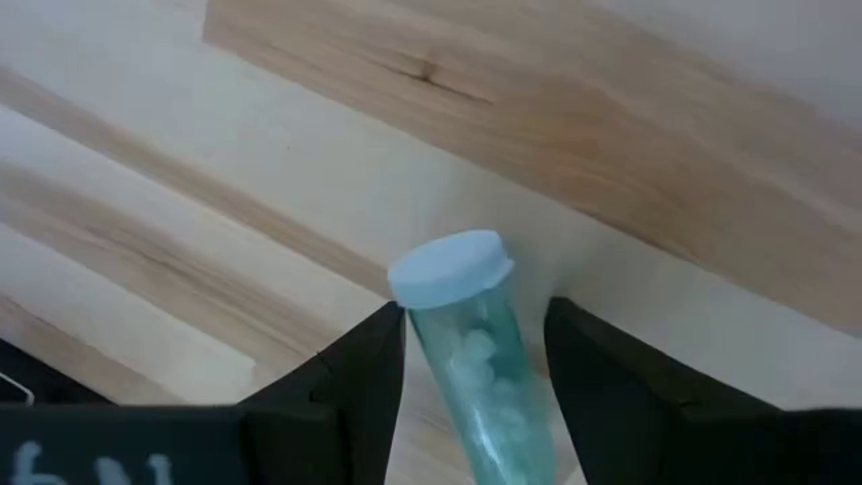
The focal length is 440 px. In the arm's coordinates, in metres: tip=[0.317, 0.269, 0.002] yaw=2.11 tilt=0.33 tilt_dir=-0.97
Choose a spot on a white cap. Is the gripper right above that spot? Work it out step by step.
White cap: at (459, 264)
Spot straight below the gripper: (478, 317)
Error right in the picture ≈ -0.004 m
Error up in the picture ≈ 0.016 m
Picture right, in the arm's axes = (cos(yaw), sin(yaw)) = (cos(2.11), sin(2.11)) = (-0.513, 0.858)
Picture up, in the arm's axes = (-sin(yaw), cos(yaw)) = (-0.858, -0.513)
Move = error right × picture right + error up × picture up = -0.004 × (-0.513, 0.858) + 0.016 × (-0.858, -0.513) = (-0.012, -0.012) m
New position = tip + move = (0.317, 0.269) + (-0.012, -0.012) = (0.305, 0.257) m
Distance to move = √((-0.012)² + (-0.012)²) = 0.017 m
Lined up (within 0.02 m)? 0.017 < 0.02, so yes
